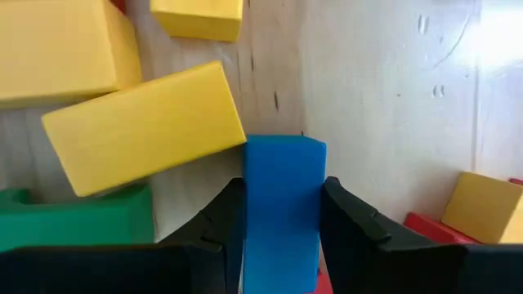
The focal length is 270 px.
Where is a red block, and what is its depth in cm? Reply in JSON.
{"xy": [429, 228], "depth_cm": 12.3}
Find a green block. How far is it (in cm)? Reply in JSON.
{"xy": [108, 220], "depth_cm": 9.4}
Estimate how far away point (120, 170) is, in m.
0.090
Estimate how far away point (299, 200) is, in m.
0.094
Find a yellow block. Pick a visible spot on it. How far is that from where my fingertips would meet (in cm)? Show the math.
Where the fingertips would meet: pixel (286, 192), depth ≈ 10.9 cm
Yellow block: pixel (148, 127), depth ≈ 8.9 cm
Forward = object depth - fingertip depth = 8.9 - 10.9 = -2.0 cm
Right of the fingertips ≈ -4.9 cm
Down from the fingertips ≈ -2.5 cm
Straight-line distance = √(forward² + right² + down²) = √((-2.0)² + (-4.9)² + (-2.5)²) = 5.9 cm
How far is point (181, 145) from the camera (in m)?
0.091
